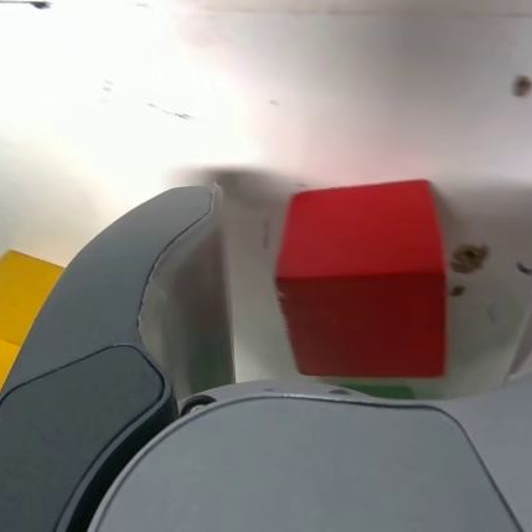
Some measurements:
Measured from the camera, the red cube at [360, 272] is 11 cm away.
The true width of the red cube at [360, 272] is 4 cm.
